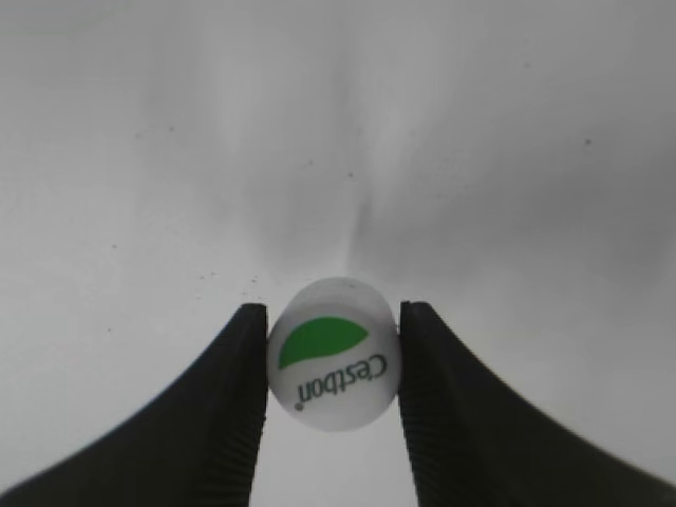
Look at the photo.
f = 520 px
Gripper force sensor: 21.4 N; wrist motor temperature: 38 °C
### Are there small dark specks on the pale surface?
Yes, several small dark specks are scattered across it.

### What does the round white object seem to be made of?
It seems to be made of plastic.

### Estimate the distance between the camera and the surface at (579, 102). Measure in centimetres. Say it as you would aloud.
eleven centimetres

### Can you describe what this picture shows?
A round white cap with a green leaf-like shape and dark lettering sits between two dark gripper fingers, above a pale, speckled surface.

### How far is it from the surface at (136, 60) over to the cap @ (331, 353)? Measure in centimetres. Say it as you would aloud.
eight centimetres

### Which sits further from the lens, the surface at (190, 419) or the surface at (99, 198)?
the surface at (99, 198)

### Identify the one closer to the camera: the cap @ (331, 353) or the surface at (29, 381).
the cap @ (331, 353)

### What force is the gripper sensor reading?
21.4 N

